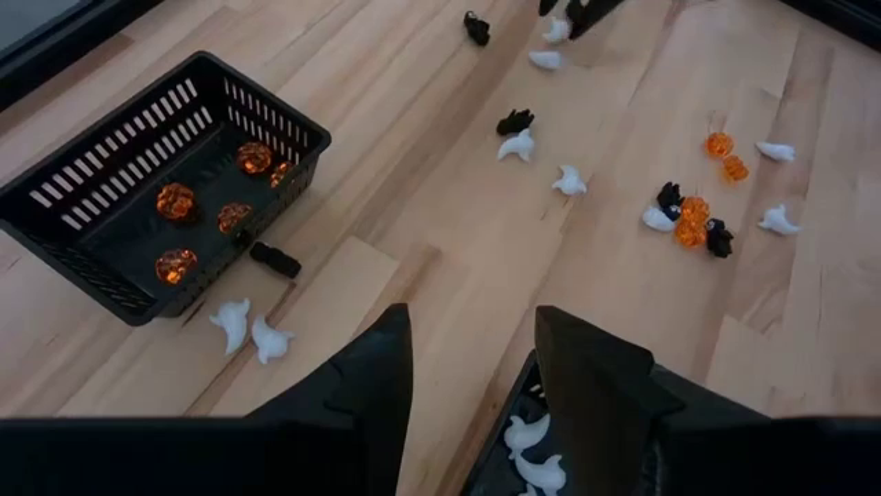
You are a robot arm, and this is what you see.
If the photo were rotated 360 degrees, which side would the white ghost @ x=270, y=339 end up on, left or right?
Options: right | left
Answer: left
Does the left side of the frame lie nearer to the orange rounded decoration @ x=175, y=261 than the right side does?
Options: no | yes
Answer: yes
